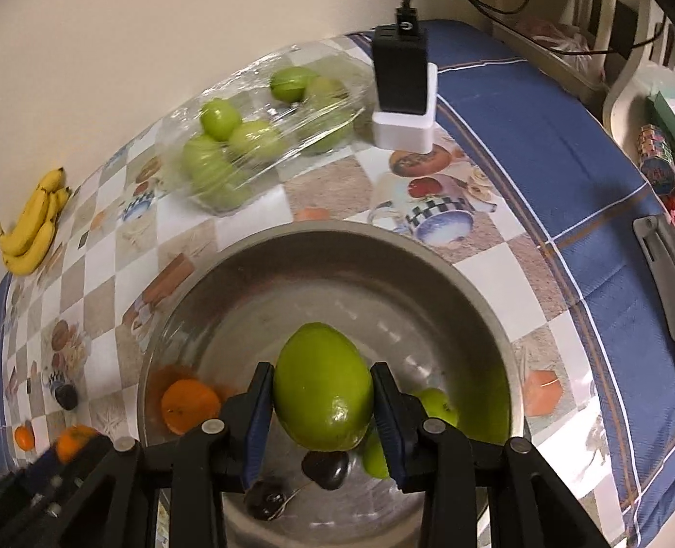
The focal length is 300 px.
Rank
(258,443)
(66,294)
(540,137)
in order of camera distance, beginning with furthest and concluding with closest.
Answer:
1. (66,294)
2. (540,137)
3. (258,443)

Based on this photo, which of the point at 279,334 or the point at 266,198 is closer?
the point at 279,334

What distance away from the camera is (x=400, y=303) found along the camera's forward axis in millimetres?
176

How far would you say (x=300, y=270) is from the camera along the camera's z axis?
0.635ft

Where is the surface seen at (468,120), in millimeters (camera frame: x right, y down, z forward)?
(122, -143, 230)

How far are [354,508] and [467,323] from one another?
129mm

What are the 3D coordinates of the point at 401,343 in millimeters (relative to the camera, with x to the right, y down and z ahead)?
(38, 41, 171)

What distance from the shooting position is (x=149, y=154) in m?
0.312

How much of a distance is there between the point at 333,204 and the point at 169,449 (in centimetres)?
19.1

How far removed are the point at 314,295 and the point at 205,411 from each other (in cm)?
10.2

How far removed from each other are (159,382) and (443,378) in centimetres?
18.5

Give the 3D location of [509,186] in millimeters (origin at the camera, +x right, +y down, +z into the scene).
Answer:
(134, -69, 197)

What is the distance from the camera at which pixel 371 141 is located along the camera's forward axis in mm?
238

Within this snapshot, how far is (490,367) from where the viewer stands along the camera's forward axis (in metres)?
0.135

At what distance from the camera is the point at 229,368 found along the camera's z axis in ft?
0.612

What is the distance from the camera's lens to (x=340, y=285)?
190 mm

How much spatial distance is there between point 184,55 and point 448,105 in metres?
0.345

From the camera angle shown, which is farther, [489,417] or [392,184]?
[392,184]

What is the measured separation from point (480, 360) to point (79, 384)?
0.364 metres

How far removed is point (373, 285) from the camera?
0.600ft

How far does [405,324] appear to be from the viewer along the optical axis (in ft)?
0.570

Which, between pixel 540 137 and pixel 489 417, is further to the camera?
pixel 540 137

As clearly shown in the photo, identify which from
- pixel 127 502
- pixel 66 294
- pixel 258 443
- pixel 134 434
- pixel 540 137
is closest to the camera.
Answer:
pixel 127 502
